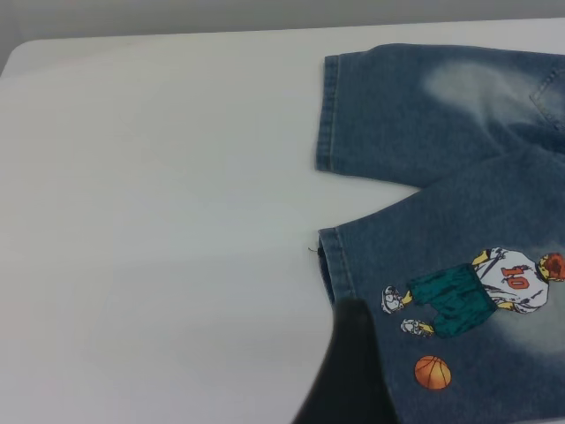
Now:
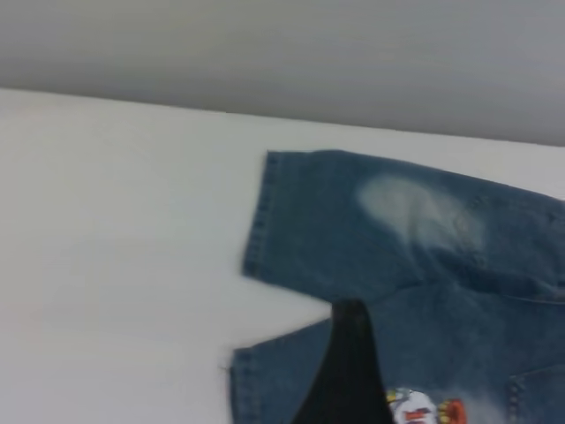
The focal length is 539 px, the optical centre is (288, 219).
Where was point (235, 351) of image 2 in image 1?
[320, 232]
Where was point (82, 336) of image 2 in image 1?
[174, 235]
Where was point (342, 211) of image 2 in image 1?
[409, 100]
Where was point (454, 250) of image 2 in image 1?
[533, 122]
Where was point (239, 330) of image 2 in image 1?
[321, 217]
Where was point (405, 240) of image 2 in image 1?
[480, 120]
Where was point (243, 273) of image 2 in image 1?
[317, 168]
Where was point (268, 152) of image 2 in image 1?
[326, 57]
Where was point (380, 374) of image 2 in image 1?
[470, 237]
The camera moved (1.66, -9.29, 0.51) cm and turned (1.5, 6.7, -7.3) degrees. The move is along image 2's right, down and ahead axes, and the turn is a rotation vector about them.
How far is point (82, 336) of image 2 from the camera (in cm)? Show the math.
Match in image 1: (174, 235)
Lens distortion: small
With the camera's turn undone = (174, 235) rotated by (-1.5, -6.7, 7.3) degrees = (104, 231)
Parallax in y = 231 - 336 = -105 px
Pixels from centre = 231 - 219 = 12 px
Depth = (focal length * move down - pixels from centre * move ahead) / parallax = (539 * (-9.29) - 12 * 0.51) / (-105) = (-5007.31 - 6.12) / (-105) = -5013.43 / (-105) = 47.7 cm
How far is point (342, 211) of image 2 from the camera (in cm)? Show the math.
Match in image 1: (409, 100)
Lens distortion: small
With the camera's turn undone = (409, 100) rotated by (-1.5, -6.7, 7.3) degrees = (357, 129)
Parallax in y = 129 - 211 = -82 px
Pixels from centre = 129 - 219 = -90 px
Depth = (focal length * move down - pixels from centre * move ahead) / parallax = (539 * (-9.29) - (-90) * 0.51) / (-82) = (-5007.31 - (-45.9)) / (-82) = -4961.41 / (-82) = 60.5 cm
